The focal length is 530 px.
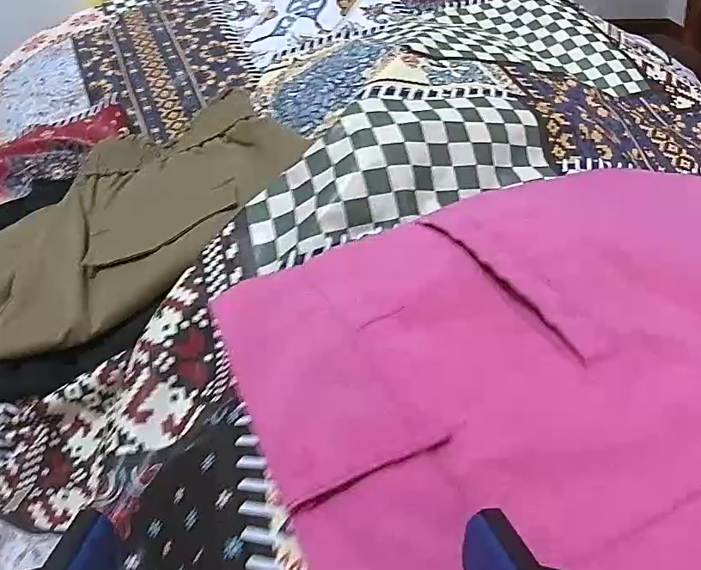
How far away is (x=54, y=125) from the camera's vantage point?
1.682ft

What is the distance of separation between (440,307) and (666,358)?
0.083 meters

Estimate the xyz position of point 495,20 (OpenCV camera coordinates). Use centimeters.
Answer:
(16.5, -29.9, 52.3)

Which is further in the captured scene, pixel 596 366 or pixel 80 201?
pixel 80 201

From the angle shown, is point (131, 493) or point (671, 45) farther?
point (671, 45)

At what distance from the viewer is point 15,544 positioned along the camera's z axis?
213 mm

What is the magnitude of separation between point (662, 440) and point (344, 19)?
0.548 metres

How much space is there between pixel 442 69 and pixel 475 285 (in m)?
0.238

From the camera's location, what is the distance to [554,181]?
0.244 metres

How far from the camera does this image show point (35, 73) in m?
0.548

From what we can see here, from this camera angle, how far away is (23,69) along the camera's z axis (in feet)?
1.826

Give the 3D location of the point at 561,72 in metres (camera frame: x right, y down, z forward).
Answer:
(0.185, -0.191, 0.412)

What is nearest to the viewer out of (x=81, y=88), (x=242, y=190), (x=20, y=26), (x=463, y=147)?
(x=463, y=147)

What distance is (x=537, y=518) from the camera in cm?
11.8

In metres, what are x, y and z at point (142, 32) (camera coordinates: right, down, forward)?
(-0.254, -0.340, 0.593)

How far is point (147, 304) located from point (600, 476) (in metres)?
0.281

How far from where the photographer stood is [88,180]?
0.403 meters

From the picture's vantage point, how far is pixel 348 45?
459mm

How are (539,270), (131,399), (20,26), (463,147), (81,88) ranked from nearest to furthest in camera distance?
(539,270) < (131,399) < (463,147) < (81,88) < (20,26)

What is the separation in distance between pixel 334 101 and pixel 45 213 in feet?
0.835

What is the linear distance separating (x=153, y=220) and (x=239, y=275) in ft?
0.364

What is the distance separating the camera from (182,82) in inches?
21.86

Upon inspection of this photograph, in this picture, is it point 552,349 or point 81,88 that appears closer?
point 552,349
